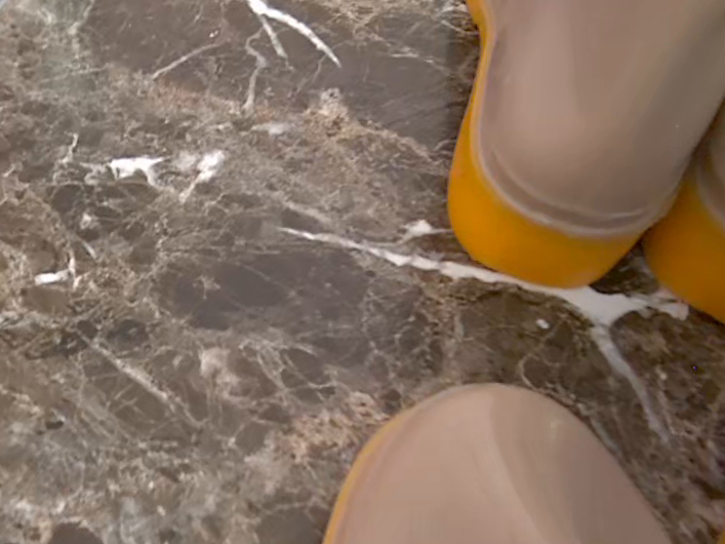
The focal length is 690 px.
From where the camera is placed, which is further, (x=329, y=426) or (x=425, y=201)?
(x=425, y=201)

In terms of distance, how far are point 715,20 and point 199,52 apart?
18.7cm

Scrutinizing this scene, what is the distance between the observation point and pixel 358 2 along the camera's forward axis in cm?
33.3

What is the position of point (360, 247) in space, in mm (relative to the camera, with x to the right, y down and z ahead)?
(-4, -7, 248)

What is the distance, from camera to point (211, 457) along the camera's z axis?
191mm

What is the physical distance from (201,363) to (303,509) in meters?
0.052

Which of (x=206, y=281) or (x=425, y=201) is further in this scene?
(x=425, y=201)

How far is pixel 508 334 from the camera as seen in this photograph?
0.239 m

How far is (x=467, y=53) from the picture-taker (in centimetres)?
32.1

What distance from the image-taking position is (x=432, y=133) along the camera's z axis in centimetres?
28.9

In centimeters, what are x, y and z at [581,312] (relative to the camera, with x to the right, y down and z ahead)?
(6.5, 1.4, 25.0)

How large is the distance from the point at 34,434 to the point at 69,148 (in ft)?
0.376

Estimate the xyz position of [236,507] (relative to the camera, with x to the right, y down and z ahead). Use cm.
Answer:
(-3.5, 6.1, 18.5)

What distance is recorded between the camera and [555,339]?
0.792 feet

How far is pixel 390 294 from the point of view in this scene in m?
0.240

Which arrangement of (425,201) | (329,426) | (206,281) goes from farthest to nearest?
(425,201) > (206,281) > (329,426)

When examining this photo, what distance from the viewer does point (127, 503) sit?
0.178m

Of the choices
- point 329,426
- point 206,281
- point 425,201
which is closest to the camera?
point 329,426

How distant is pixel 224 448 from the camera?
0.636 feet

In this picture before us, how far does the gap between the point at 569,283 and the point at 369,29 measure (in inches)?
5.49

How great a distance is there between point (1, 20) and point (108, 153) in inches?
3.89

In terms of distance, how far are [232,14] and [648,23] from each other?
0.186 metres
